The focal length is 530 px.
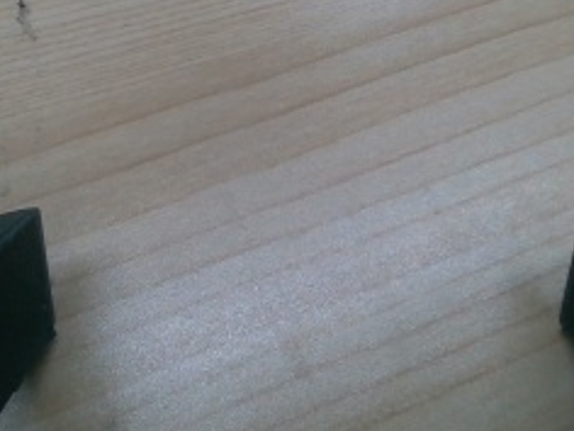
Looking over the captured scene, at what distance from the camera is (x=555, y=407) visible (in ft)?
0.318

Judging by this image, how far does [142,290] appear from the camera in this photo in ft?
0.327

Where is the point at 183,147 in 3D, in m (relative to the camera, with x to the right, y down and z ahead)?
(-0.023, -0.015, 0.113)

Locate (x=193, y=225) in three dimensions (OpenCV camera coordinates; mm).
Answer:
(-19, 2, 106)

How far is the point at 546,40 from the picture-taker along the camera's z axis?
0.131 meters

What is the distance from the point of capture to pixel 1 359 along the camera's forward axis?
7.0 cm

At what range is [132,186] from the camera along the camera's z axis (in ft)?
0.357

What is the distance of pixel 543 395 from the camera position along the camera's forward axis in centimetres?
9.8

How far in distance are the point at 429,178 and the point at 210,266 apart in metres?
0.049

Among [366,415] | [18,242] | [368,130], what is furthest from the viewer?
[368,130]

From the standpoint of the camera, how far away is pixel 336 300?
102mm

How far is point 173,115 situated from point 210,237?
31 millimetres

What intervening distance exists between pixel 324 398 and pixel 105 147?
6.8 cm

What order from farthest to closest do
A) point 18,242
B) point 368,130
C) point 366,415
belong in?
point 368,130, point 366,415, point 18,242

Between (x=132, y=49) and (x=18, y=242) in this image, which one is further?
(x=132, y=49)

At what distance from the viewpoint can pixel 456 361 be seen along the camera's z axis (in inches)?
3.90

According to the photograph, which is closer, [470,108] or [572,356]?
[572,356]

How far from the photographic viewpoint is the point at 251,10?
0.130 metres

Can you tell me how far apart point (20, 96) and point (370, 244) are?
0.279 feet

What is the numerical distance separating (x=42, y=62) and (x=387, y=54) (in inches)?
3.24

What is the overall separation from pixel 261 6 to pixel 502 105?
62 mm

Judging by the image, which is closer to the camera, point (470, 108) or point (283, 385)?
point (283, 385)

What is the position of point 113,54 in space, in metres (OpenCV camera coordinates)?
(-0.042, -0.038, 0.122)
